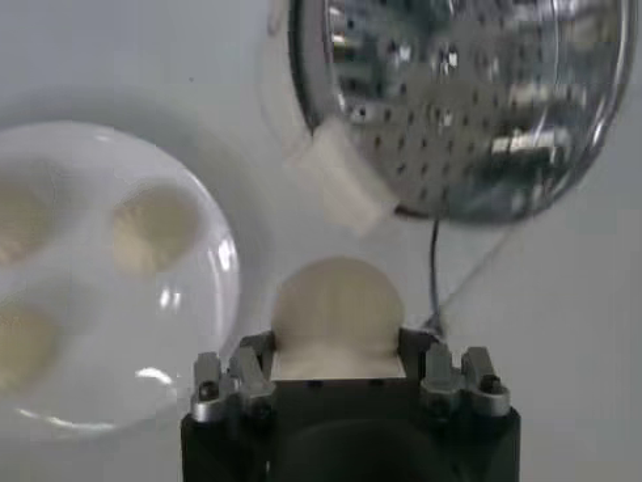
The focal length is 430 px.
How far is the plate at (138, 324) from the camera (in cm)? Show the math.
Physical size ≈ 32.3 cm
Opposite edges: (72, 122), (72, 436)
Size in the image = 436 − 122 = 314 px
Distance from the camera = focal length × physical size / size in the image = 430 × 32.3 / 314 = 44.2 cm
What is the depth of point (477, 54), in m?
0.394
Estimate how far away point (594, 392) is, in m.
0.778
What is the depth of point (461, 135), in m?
0.405
